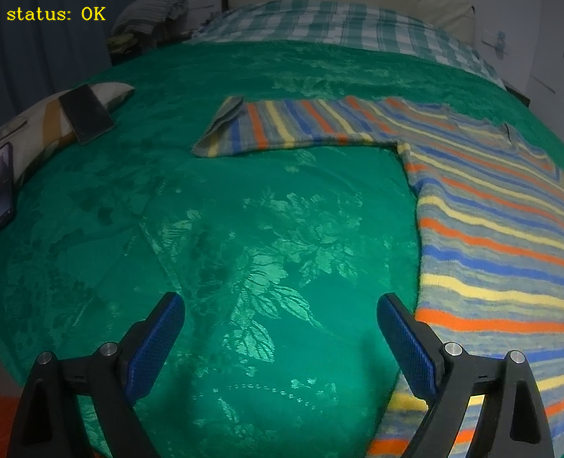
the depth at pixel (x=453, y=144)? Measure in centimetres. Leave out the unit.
28.9
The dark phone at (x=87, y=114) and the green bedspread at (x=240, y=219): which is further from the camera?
dark phone
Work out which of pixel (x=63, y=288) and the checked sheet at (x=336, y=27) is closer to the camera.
pixel (x=63, y=288)
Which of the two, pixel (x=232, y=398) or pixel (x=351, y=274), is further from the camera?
pixel (x=351, y=274)
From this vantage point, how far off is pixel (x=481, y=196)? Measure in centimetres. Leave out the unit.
22.0
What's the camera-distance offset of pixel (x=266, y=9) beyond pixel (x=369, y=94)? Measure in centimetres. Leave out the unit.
74.5
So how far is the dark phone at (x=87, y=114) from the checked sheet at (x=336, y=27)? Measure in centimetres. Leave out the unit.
121.1
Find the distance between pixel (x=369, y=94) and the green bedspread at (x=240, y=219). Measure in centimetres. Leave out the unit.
34.6
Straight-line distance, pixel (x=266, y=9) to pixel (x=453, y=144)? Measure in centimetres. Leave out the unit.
151.4
